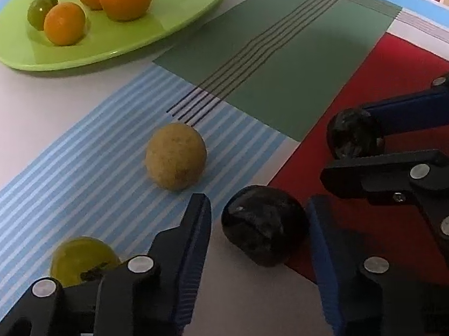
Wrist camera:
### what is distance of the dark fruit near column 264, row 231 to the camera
roughly 10.6 centimetres

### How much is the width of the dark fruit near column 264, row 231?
roughly 2.9 centimetres

